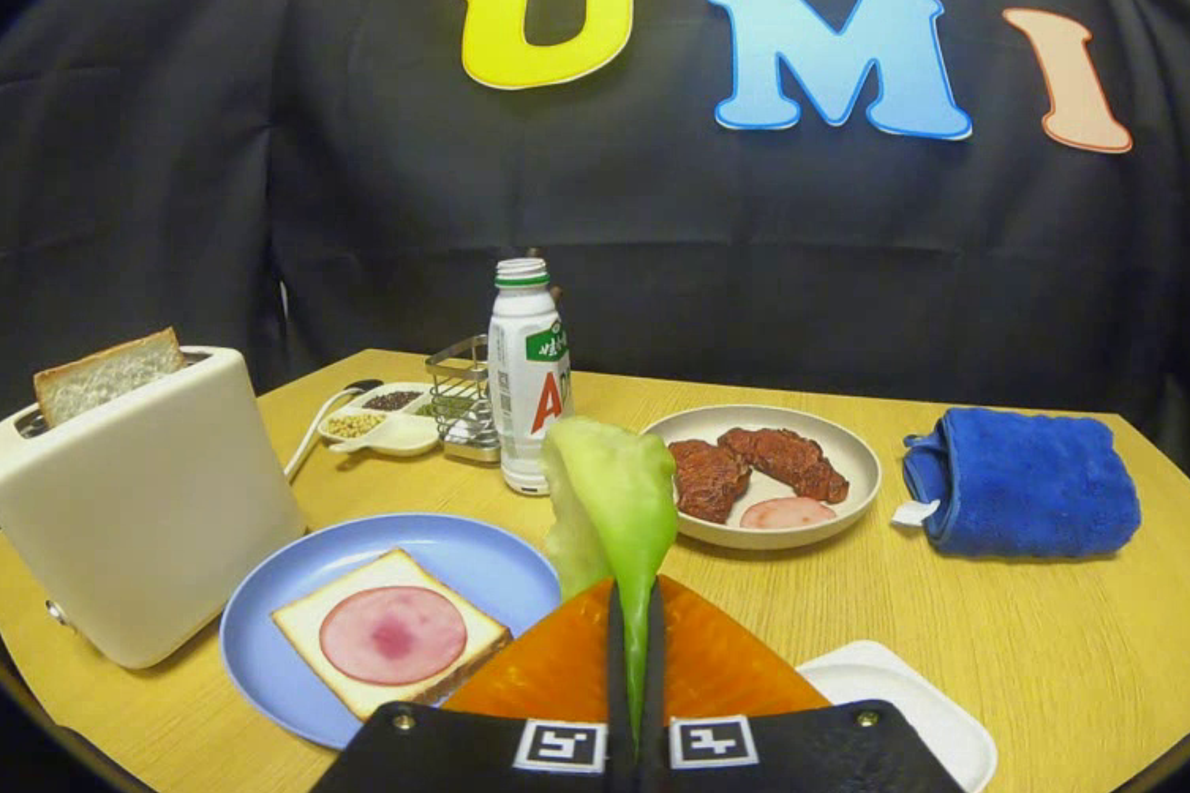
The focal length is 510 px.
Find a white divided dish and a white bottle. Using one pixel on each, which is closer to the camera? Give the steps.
White divided dish: pixel (381, 414), depth ≈ 51.3 cm
White bottle: pixel (525, 375), depth ≈ 37.4 cm
Compare the depths: 37.4 < 51.3
Answer: white bottle
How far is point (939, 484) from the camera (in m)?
0.35
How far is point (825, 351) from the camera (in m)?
0.65
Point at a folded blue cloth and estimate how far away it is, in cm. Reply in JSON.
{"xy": [1021, 482], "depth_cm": 27.6}
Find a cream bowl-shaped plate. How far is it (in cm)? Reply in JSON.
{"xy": [865, 463], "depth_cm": 39.1}
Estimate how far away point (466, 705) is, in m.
0.07
